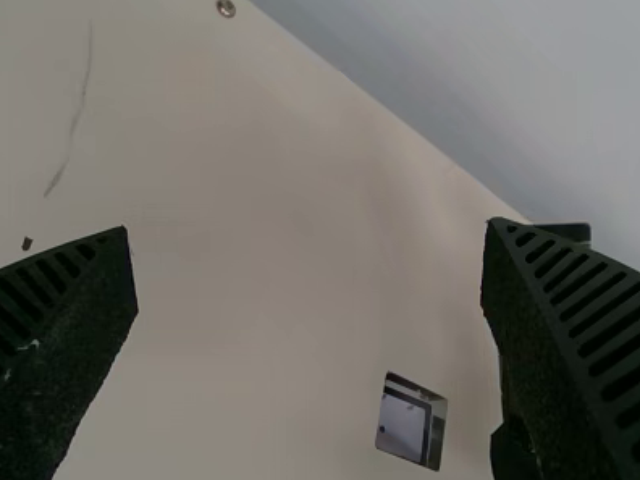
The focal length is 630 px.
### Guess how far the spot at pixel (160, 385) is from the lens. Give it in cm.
Approximately 32.3 centimeters.

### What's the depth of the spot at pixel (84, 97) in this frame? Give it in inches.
Approximately 13.3 inches.

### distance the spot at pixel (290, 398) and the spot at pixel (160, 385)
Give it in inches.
Approximately 3.1 inches.

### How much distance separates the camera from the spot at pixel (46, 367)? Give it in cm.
Approximately 9.7 centimeters.

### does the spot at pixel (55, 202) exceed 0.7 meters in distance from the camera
No.

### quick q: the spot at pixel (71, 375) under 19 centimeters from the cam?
Yes.

